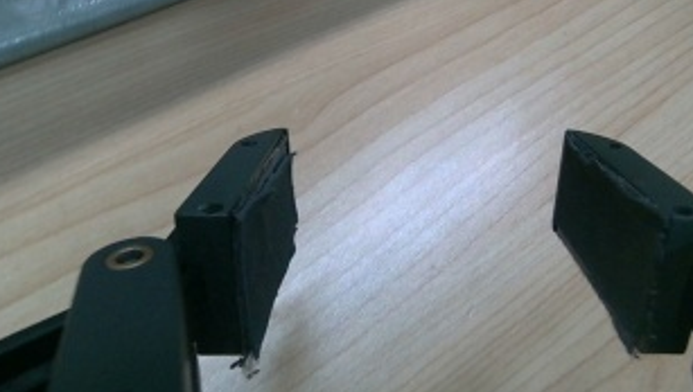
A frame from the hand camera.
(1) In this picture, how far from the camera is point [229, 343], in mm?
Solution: 85 mm.
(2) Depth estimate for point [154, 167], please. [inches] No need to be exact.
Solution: 6 in.
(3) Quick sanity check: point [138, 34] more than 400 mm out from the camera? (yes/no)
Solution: No.
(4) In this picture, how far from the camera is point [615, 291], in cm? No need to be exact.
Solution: 8 cm.
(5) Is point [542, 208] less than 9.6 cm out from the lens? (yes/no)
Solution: No.
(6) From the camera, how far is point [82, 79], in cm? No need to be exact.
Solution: 17 cm.
